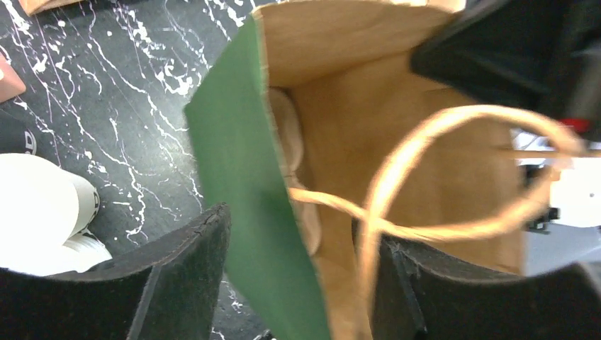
> Is distance camera to pixel (157, 125) smaller than 40 inches?
yes
> Which one is closer to the lens, pixel (590, 139) or pixel (71, 45), in this image?
pixel (590, 139)
> Where along the depth axis is pixel (156, 173), counting from the camera, in inches? Round it. Just the number.
15
> Pixel (451, 96) or pixel (577, 110): which one is nearer the camera?
pixel (577, 110)
